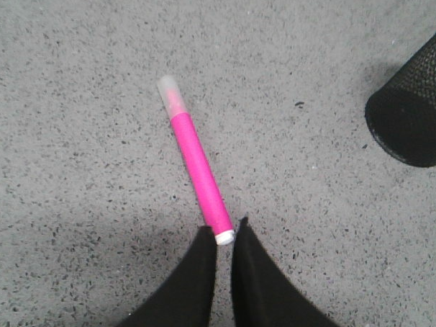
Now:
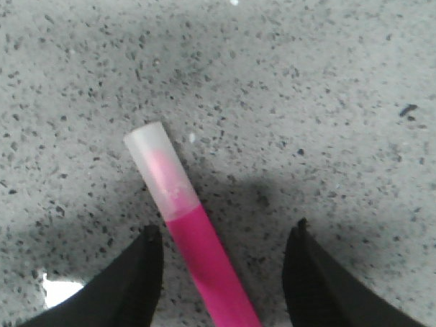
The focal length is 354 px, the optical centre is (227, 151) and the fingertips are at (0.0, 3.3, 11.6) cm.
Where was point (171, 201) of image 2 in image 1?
[176, 106]
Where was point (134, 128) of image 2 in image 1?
[162, 76]
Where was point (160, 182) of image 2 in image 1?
[172, 99]
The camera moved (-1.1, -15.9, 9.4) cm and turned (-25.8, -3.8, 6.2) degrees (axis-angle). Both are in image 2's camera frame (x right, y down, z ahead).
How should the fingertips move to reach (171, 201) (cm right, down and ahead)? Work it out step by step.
In image 1: (176, 106)
Lens distortion: small
Without the rotation = (176, 106) rotated by (25.8, 3.8, -6.2) degrees = (178, -72)
Disparity in y = -72 - 201 = -273 px
Pixels from centre = -72 - 151 = -223 px
Depth = (focal length * move down - pixels from centre * move ahead) / disparity = (354 * (-15.9) - (-223) * 9.4) / (-273) = (-5628.6 - (-2096.2)) / (-273) = -3532.4 / (-273) = 12.9 cm
Right of the camera = (x - centre x) * depth / focal length = (171 - 227) * 12.9 / 354 = -2.0 cm
Down from the camera = (y - centre y) * depth / focal length = (201 - 151) * 12.9 / 354 = 1.8 cm
Offset = (right, down, depth) - fingertips = (-2.0, 1.8, 12.9) - (0.0, 3.3, 11.6) = (-2.0, -1.5, 1.3) cm
If I closed now, would that point be between the fingertips? no
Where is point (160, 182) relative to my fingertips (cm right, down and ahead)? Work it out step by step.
In image 1: (172, 99)
Lens distortion: small
Without the rotation = (172, 99) rotated by (25.8, 3.8, -6.2) degrees = (172, -81)
Disparity in y = -81 - 182 = -263 px
Pixels from centre = -81 - 151 = -232 px
Depth = (focal length * move down - pixels from centre * move ahead) / disparity = (354 * (-15.9) - (-232) * 9.4) / (-263) = (-5628.6 - (-2180.8)) / (-263) = -3447.8 / (-263) = 13.1 cm
Right of the camera = (x - centre x) * depth / focal length = (160 - 227) * 13.1 / 354 = -2.5 cm
Down from the camera = (y - centre y) * depth / focal length = (182 - 151) * 13.1 / 354 = 1.1 cm
Offset = (right, down, depth) - fingertips = (-2.5, 1.1, 13.1) - (0.0, 3.3, 11.6) = (-2.5, -2.2, 1.5) cm
If I closed now, would that point be between the fingertips? no
